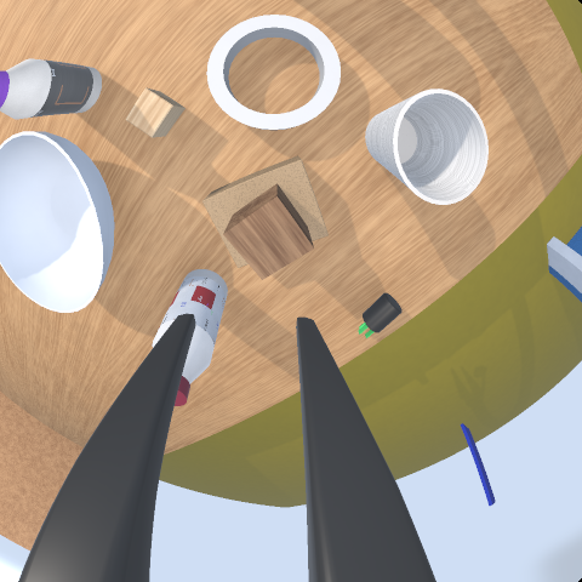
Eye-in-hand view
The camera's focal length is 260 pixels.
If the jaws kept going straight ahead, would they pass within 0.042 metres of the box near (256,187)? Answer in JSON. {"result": true}
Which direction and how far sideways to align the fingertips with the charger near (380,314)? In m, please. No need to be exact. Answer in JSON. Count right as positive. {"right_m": 0.13}
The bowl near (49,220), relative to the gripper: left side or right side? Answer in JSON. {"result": "left"}
